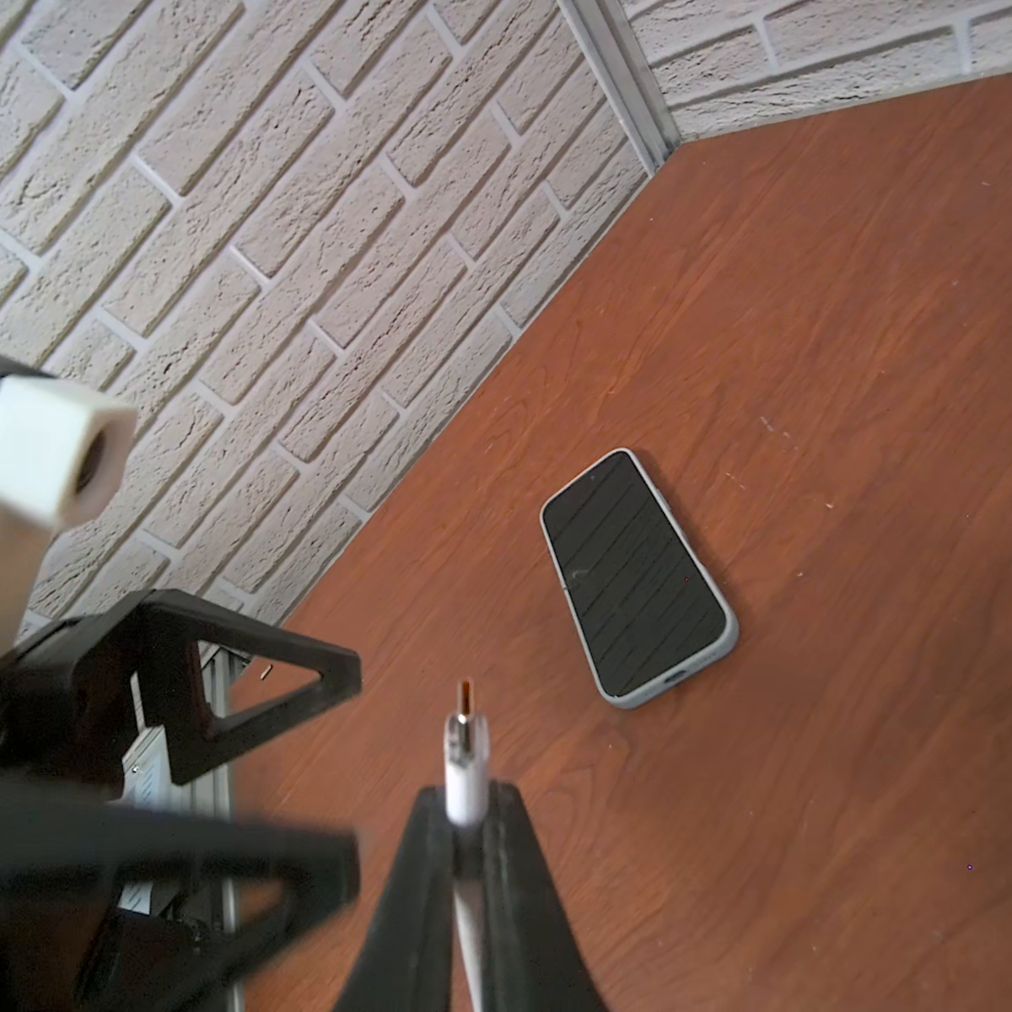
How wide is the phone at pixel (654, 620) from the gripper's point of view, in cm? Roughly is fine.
Best guess: 7cm.
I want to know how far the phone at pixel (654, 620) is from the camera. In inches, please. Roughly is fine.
The depth is 11in.
